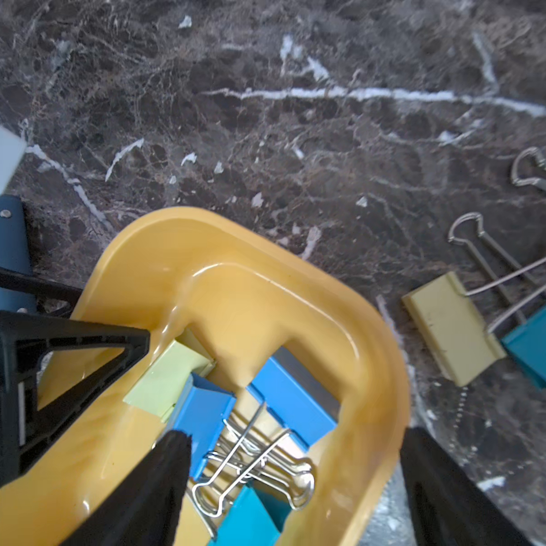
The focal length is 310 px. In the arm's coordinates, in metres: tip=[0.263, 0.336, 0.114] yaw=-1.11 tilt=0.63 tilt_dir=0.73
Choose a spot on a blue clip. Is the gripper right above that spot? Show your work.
Blue clip: at (301, 404)
Where the gripper would land: (322, 386)
Error right in the picture ≈ -0.010 m
Error up in the picture ≈ -0.007 m
Picture right, in the arm's axes = (cos(yaw), sin(yaw)) = (cos(-1.11), sin(-1.11)) = (0.445, -0.896)
Picture up, in the arm's axes = (-sin(yaw), cos(yaw)) = (0.896, 0.445)
Move = error right * picture right + error up * picture up = -0.010 * (0.445, -0.896) + (-0.007) * (0.896, 0.445) = (-0.011, 0.006) m
Target = tip + move = (0.263, 0.336) + (-0.011, 0.006) = (0.252, 0.342) m
Length of the move = sqrt((-0.011)^2 + 0.006^2) = 0.013 m
Lined up (within 0.02 m)? 0.013 < 0.02, so yes
